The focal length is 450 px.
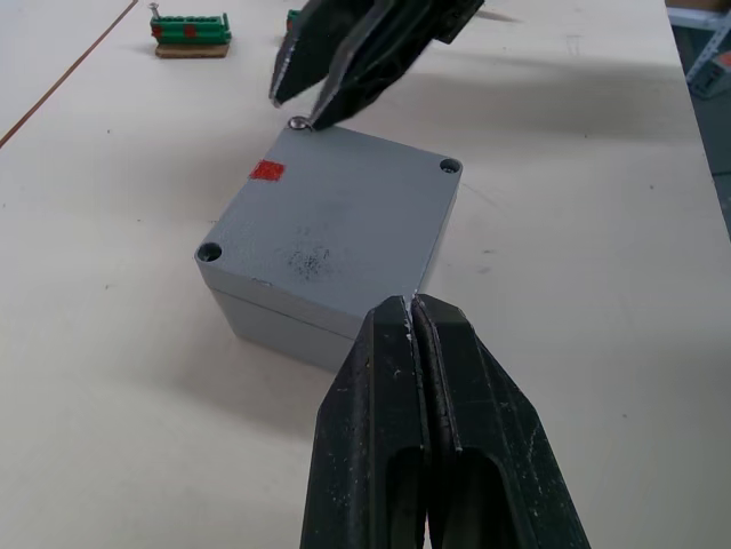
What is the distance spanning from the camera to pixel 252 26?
0.308 metres

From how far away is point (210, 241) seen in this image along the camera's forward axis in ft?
0.470

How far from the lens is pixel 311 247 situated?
143 mm

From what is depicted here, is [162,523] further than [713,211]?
No

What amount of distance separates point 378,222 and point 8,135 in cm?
22.9

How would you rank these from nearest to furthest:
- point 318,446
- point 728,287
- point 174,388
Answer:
point 318,446, point 174,388, point 728,287

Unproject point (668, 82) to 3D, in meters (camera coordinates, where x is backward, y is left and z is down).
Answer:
(-0.302, -0.207, -0.130)

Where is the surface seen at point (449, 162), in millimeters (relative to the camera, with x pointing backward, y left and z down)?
(-168, -31, -42)

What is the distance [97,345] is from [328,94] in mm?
136

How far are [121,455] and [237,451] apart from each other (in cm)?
4.1

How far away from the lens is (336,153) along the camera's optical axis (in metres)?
0.167

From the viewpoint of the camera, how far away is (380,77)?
0.170 metres

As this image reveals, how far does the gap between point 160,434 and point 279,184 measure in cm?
10.1

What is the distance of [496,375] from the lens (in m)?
0.068

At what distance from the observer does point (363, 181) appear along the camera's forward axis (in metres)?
0.160

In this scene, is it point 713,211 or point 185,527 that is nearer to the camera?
point 185,527

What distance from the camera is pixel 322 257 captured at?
141mm

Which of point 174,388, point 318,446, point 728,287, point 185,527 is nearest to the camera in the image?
point 318,446

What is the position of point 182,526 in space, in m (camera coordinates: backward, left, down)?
(-0.147, 0.061, 0.084)

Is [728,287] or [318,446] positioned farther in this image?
[728,287]

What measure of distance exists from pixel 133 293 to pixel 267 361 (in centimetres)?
6.9

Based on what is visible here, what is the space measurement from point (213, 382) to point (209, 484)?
3.7cm

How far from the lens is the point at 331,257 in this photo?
141 millimetres
